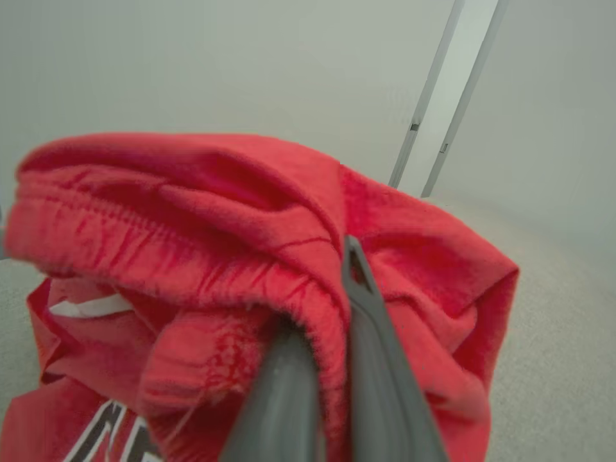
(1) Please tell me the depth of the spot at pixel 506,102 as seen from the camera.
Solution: 824 millimetres.
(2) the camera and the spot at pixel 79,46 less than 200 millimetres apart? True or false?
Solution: false
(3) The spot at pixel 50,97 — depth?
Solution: It's about 443 millimetres away.
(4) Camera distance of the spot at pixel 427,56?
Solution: It's roughly 938 millimetres from the lens.
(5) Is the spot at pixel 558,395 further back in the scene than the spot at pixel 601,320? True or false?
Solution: false
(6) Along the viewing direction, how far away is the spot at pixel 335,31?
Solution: The depth is 681 millimetres.
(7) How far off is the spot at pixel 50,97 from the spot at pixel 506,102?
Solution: roughly 1002 millimetres
